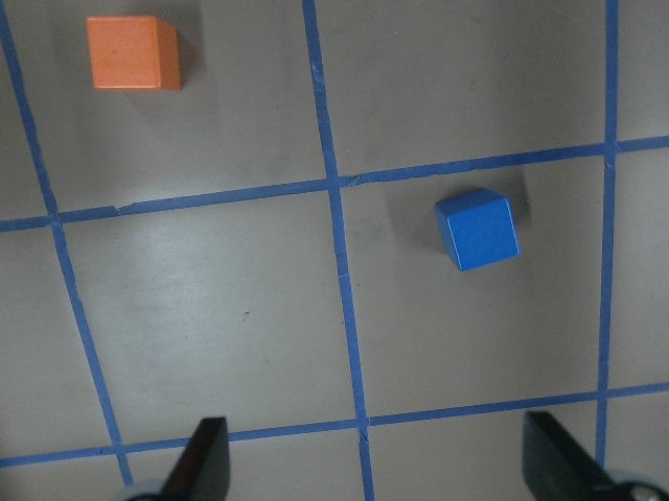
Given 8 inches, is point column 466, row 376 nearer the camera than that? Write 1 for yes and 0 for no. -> 0
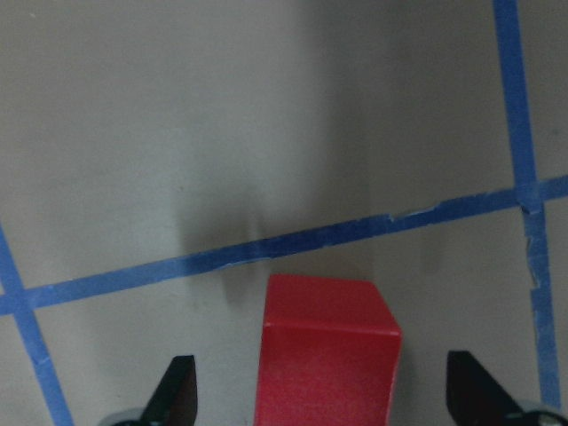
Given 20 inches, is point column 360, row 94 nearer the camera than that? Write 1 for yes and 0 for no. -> 1
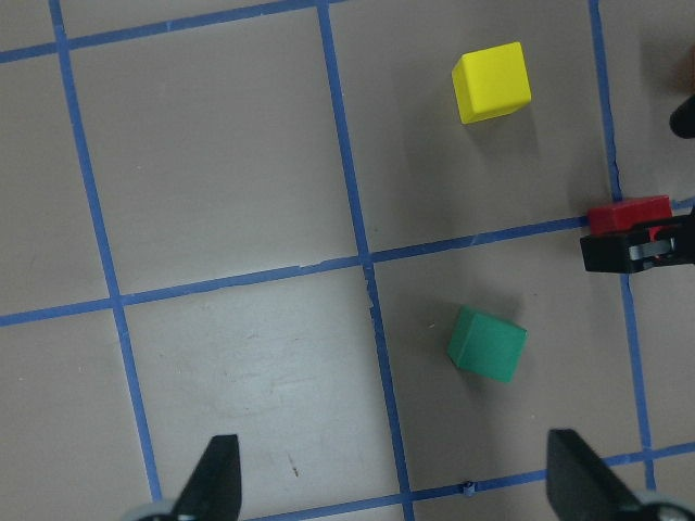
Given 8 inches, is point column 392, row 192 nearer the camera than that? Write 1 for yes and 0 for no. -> 0
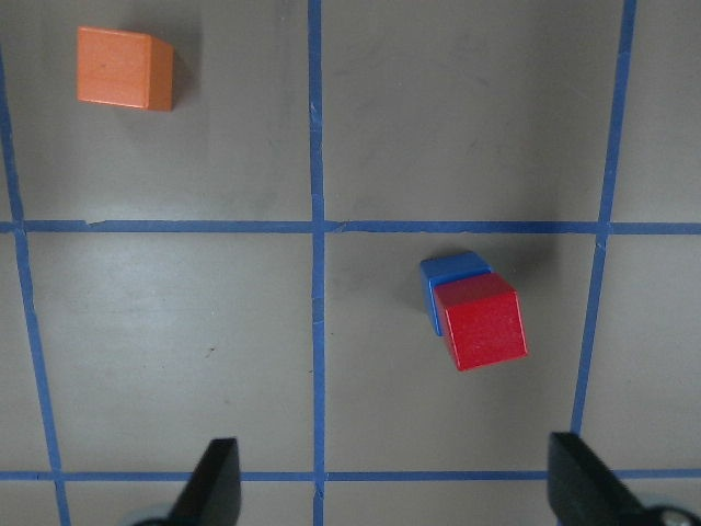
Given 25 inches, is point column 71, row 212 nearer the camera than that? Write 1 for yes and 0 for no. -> 1
